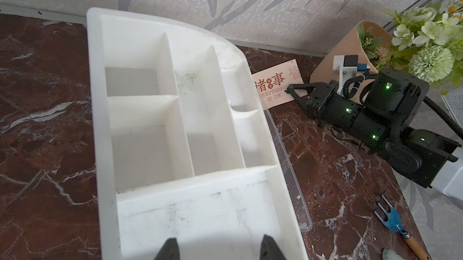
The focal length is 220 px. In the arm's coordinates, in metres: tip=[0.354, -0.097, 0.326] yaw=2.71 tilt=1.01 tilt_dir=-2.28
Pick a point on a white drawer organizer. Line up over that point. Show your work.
White drawer organizer: at (191, 182)
Spot straight below the gripper: (139, 247)
Gap right in the picture: about 0.005 m
Gap up in the picture: about 0.041 m
Picture right, in the arm's axes = (cos(yaw), sin(yaw)) = (cos(2.71), sin(2.71)) = (-0.908, 0.418)
Picture up, in the arm's axes = (-sin(yaw), cos(yaw)) = (-0.418, -0.908)
Move = gap right * picture right + gap up * picture up = 0.005 * (-0.908, 0.418) + 0.041 * (-0.418, -0.908) = (-0.022, -0.035) m
Goal = tip + move = (0.354, -0.097) + (-0.022, -0.035) = (0.332, -0.132) m
Length of the move = sqrt((-0.022)^2 + (-0.035)^2) = 0.041 m
Lined up before the move (within 0.02 m)? 0.041 >= 0.02, so no
